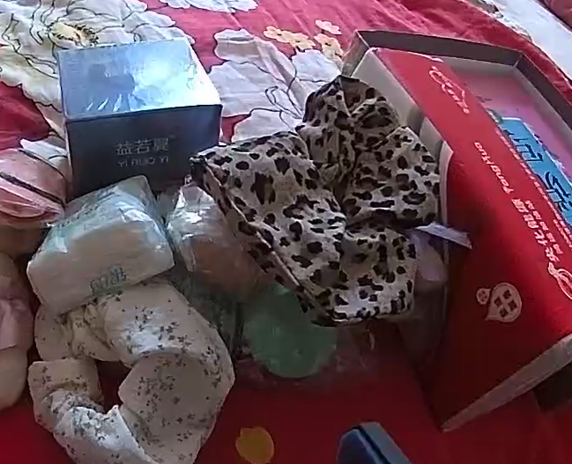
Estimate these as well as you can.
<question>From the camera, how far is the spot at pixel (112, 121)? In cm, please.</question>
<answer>23.1cm</answer>
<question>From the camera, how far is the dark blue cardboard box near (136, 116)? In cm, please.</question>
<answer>23.5cm</answer>
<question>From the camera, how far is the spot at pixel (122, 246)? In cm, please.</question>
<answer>19.2cm</answer>
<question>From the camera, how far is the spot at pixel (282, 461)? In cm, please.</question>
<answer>21.2cm</answer>
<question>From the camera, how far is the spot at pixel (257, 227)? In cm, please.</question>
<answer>18.5cm</answer>
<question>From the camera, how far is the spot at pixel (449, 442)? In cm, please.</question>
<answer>24.9cm</answer>
